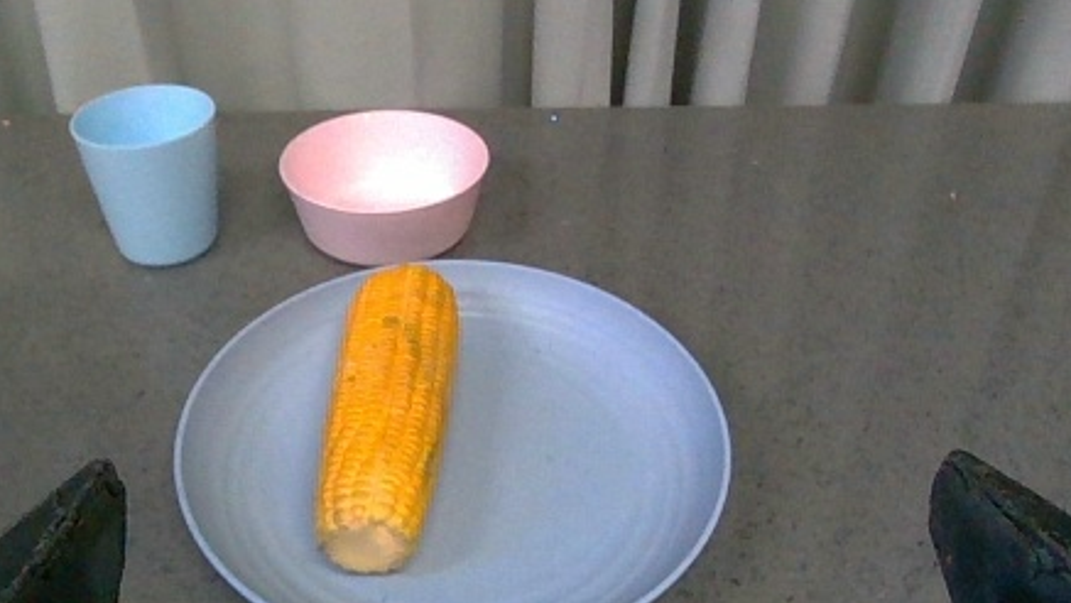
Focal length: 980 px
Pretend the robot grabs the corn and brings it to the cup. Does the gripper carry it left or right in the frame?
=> Left
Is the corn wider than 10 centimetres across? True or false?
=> False
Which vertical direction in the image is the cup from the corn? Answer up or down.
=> Up
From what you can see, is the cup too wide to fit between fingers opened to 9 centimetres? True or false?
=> False
